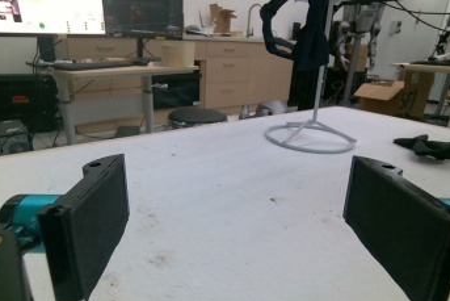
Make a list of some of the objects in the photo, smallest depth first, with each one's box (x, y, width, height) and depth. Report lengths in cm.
- dark blue cloth: [260, 0, 69, 71]; 34.4 cm
- black round stool: [168, 106, 59, 23]; 146.0 cm
- white desk: [52, 66, 146, 79]; 166.0 cm
- computer monitor: [102, 0, 82, 39]; 177.5 cm
- cardboard box: [354, 71, 80, 49]; 212.2 cm
- cardboard box: [210, 4, 26, 29]; 302.5 cm
- wooden cabinet: [56, 38, 235, 75]; 311.6 cm
- cardboard box: [333, 43, 36, 29]; 346.7 cm

